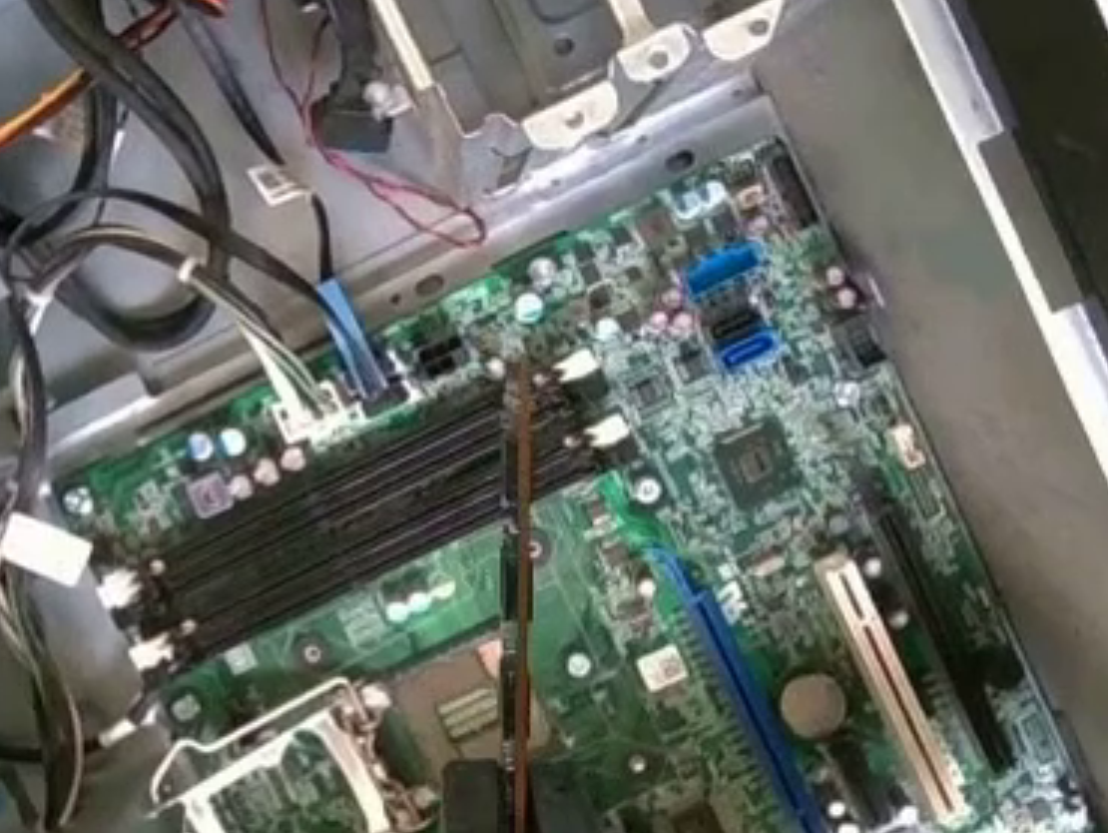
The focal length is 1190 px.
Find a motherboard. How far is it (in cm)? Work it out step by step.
Position in the image: (789, 693)
Endpoints: (179, 808), (949, 491)
Apparent size = sqrt((949 - 179)**2 + (808 - 491)**2) = 833 px
Physical size ~ 24.9 cm
Distance = focal length * physical size / apparent size = 1190 * 24.9 / 833 = 35.6 cm
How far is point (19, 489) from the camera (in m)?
0.337
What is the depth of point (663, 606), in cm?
36.2
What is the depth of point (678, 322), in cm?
34.5
